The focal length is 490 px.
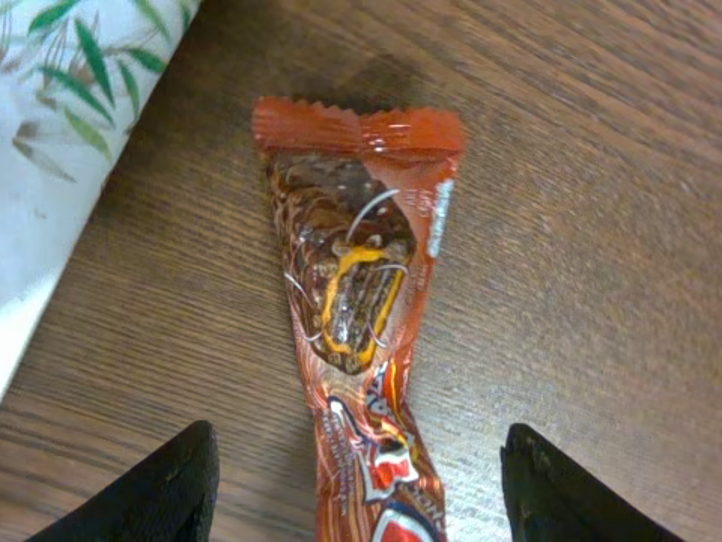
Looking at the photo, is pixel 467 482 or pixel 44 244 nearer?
pixel 44 244

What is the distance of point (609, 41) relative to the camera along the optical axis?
13.8 cm

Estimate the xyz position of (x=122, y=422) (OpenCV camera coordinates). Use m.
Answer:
(-0.071, 0.045, 0.145)

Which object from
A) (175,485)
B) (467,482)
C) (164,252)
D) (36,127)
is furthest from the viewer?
(467,482)

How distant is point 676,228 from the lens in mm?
151

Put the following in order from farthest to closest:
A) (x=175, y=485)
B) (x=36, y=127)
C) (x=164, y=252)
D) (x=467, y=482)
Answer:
1. (x=467, y=482)
2. (x=164, y=252)
3. (x=36, y=127)
4. (x=175, y=485)

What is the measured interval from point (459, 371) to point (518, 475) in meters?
0.068

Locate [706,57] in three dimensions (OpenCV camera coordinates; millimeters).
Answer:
(101, -62, 141)

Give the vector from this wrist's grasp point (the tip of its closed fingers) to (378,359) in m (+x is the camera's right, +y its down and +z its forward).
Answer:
(0.005, -0.014, 0.020)

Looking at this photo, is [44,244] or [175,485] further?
[44,244]

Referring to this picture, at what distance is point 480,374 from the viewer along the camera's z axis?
154 mm

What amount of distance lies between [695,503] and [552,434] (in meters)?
0.063

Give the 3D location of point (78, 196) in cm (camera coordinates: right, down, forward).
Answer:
(-6.4, -1.7, 10.9)

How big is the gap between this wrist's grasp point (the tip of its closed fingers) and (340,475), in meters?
0.031

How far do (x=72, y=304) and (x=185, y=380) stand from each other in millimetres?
38

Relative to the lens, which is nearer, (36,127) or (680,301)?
(36,127)

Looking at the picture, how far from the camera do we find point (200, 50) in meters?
0.127

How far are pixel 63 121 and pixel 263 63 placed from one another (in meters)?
0.052

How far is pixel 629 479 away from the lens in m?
0.167

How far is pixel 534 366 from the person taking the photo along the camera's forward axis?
0.509ft

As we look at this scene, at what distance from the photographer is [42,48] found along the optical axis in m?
0.096

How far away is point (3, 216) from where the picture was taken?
10.2 cm

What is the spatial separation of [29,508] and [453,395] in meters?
0.135

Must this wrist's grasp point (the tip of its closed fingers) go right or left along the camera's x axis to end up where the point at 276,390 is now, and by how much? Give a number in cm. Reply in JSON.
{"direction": "left", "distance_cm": 2.5}

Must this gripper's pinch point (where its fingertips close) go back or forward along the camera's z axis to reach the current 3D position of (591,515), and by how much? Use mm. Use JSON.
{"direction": "back", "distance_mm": 34}

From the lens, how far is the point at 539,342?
6.05 inches

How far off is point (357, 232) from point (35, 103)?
0.232 ft
